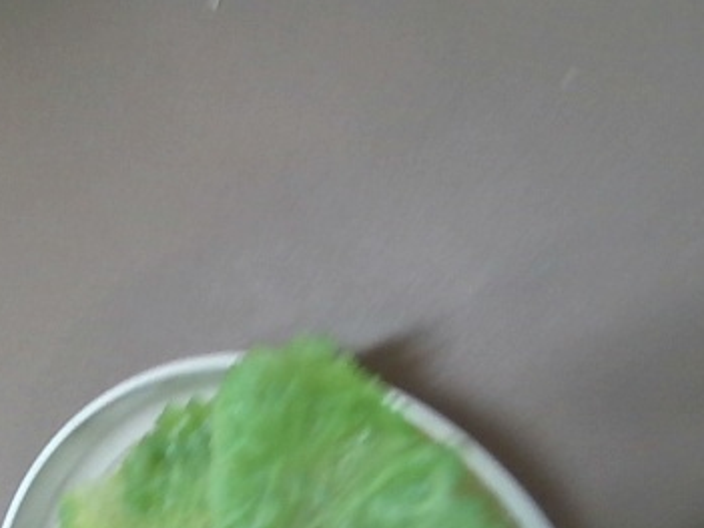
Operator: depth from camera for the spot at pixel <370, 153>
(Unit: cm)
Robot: Roughly 24 centimeters
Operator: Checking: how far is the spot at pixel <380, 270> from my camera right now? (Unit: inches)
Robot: Roughly 9 inches
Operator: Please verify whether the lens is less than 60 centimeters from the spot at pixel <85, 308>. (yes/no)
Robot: Yes
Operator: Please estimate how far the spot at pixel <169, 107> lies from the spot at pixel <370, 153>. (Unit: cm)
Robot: Roughly 7 centimeters
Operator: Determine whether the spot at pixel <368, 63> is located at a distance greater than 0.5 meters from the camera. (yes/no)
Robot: No
